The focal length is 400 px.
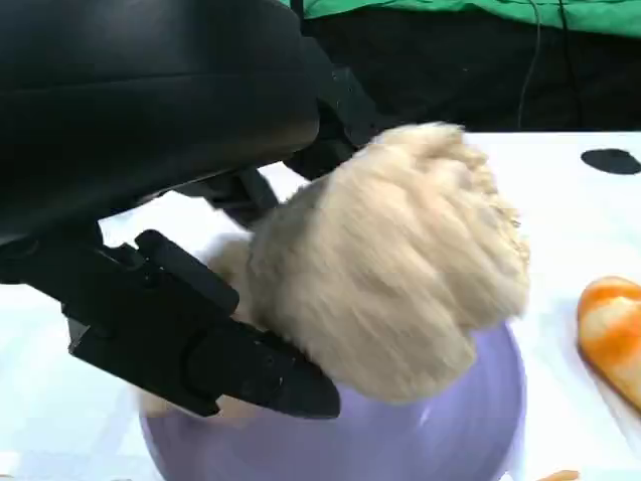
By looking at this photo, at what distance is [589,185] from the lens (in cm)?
38.2

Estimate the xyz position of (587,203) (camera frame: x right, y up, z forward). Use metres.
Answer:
(0.244, 0.034, 0.357)

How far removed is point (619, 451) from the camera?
187 mm

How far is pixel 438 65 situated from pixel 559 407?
67.4cm

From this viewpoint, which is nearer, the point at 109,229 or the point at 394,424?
the point at 394,424

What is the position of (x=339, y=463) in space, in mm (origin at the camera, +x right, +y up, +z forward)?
(9, -105, 184)

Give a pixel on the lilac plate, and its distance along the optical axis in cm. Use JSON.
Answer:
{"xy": [441, 432], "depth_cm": 19.3}

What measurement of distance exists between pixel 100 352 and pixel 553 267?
30.4 centimetres

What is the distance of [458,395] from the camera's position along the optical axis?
0.675 ft

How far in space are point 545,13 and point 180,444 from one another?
2.653 ft

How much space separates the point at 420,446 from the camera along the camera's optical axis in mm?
188

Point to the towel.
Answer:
(389, 271)

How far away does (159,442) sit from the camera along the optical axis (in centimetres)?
17.3

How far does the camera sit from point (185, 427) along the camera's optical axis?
0.188 metres

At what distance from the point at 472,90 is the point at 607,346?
64.5cm

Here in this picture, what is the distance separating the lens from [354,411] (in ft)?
0.670

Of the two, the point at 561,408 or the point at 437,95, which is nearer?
the point at 561,408

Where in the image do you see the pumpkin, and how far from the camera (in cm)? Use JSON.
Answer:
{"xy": [612, 336], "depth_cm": 21.3}

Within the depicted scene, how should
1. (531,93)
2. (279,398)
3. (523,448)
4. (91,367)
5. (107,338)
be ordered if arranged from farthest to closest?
(531,93) > (91,367) > (523,448) > (279,398) > (107,338)

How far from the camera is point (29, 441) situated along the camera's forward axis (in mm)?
205
